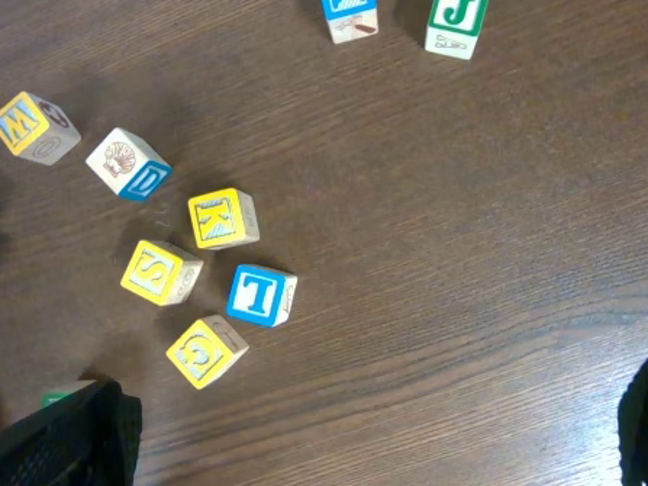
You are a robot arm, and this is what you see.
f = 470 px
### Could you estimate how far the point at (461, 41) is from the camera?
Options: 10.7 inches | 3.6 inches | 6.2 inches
10.7 inches

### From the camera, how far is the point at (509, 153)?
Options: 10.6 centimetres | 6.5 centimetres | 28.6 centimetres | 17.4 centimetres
28.6 centimetres

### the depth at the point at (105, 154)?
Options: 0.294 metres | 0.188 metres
0.294 metres

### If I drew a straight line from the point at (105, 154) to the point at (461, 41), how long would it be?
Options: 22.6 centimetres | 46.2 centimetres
22.6 centimetres

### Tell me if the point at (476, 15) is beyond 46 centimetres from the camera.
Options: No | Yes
No

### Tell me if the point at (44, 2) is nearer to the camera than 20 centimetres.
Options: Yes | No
No

